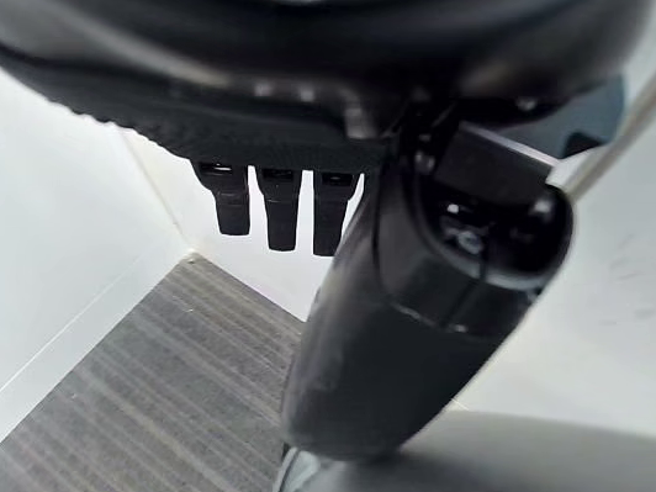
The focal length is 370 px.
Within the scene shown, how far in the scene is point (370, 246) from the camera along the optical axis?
0.202ft

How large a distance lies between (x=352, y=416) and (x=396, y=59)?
6.0 cm

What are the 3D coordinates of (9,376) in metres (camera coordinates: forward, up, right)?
(0.519, -0.179, -0.437)

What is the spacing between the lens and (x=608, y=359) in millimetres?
241

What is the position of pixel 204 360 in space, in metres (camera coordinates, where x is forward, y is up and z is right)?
(0.634, -0.194, -0.209)

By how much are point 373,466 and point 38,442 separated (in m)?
0.704

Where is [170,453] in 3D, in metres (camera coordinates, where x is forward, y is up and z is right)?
(0.569, -0.314, -0.238)

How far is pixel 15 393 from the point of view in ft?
1.787

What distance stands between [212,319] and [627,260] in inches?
24.39

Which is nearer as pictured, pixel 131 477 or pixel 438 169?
pixel 438 169

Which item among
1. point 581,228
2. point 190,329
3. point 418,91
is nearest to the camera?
point 418,91

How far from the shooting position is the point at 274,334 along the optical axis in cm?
65.7

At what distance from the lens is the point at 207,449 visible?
1.873 feet

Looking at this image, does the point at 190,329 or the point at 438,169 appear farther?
the point at 190,329

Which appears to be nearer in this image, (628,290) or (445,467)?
(445,467)

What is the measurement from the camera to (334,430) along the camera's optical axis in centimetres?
7.3

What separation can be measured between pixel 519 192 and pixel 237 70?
0.044m

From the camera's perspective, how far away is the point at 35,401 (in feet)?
1.921

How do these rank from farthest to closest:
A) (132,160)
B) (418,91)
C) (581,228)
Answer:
(132,160) > (581,228) > (418,91)

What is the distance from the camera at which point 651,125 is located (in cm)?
12.0

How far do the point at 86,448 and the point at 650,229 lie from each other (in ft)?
2.378

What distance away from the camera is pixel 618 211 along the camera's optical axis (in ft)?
0.493

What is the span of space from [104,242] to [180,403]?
278mm
